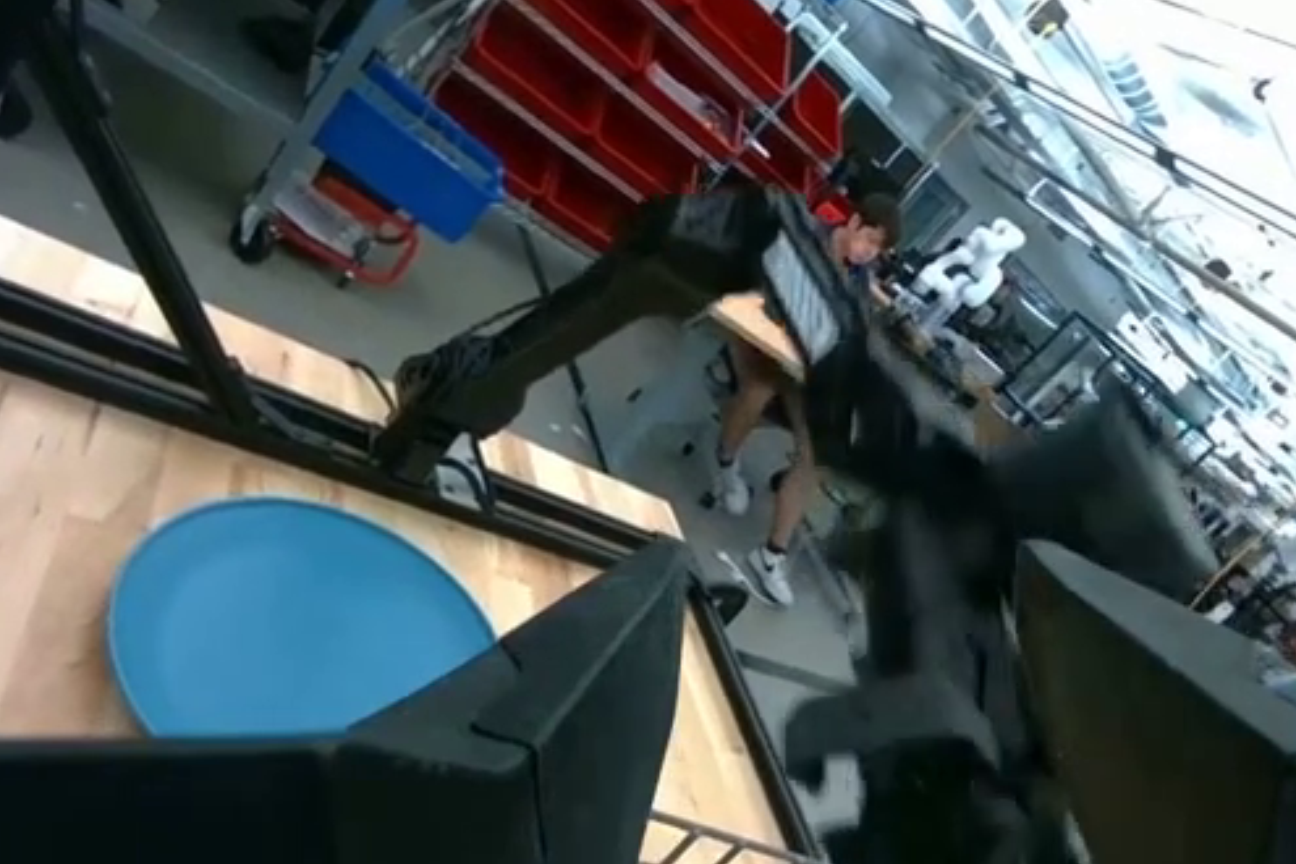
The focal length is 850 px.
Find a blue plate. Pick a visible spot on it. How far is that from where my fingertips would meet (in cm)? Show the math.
Where the fingertips would meet: pixel (852, 560), depth ≈ 10.9 cm
Blue plate: pixel (289, 619), depth ≈ 56.8 cm
Ahead = object depth - fingertip depth = 56.8 - 10.9 = 45.9 cm
Right of the fingertips ≈ -33.5 cm
Down from the fingertips ≈ 11.8 cm
Straight-line distance = √(ahead² + right² + down²) = √(45.9² + (-33.5)² + 11.8²) = 58.0 cm
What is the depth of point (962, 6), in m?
5.215
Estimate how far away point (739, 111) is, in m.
3.727
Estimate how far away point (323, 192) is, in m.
2.407
